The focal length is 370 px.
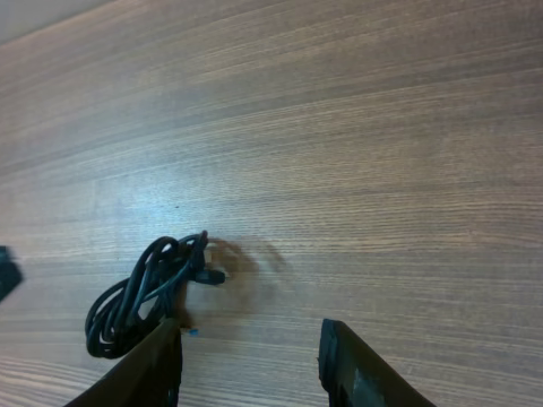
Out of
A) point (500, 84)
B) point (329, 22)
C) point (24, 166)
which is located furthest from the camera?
point (24, 166)

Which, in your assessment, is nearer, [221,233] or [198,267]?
[198,267]

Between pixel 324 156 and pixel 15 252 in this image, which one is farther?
pixel 15 252

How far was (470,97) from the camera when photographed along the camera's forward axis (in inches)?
12.67

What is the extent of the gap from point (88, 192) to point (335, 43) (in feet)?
1.129

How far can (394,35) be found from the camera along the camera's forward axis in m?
0.360

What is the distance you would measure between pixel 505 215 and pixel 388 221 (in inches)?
3.41

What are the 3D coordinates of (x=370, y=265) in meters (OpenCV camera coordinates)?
(0.085, 0.053, 0.319)

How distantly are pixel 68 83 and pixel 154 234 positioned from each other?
295mm

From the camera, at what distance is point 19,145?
0.531 metres

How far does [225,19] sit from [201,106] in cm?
11.5

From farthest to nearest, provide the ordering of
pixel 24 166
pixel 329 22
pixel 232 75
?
pixel 24 166 > pixel 232 75 > pixel 329 22

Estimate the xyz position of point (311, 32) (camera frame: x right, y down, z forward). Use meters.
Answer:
(0.043, -0.184, 0.394)

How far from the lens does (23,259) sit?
18.59 inches

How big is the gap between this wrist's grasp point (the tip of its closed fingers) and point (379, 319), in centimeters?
23.9

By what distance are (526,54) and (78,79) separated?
536mm

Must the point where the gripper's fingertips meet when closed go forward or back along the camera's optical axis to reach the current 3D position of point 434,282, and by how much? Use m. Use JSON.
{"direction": "forward", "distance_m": 0.204}

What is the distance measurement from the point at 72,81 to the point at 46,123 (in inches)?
2.84

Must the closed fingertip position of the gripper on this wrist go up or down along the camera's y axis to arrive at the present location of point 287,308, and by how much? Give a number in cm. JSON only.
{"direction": "down", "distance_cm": 6.1}

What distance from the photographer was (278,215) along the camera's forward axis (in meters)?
0.359

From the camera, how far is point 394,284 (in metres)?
0.309

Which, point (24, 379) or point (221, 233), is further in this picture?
point (24, 379)

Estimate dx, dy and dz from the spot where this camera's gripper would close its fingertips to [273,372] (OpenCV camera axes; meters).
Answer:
(0.006, 0.116, 0.232)

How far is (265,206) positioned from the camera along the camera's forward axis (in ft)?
1.202

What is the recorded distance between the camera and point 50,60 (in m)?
0.552

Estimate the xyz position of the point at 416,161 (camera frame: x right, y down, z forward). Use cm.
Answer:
(12.7, -3.7, 32.5)

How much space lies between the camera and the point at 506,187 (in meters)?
0.297
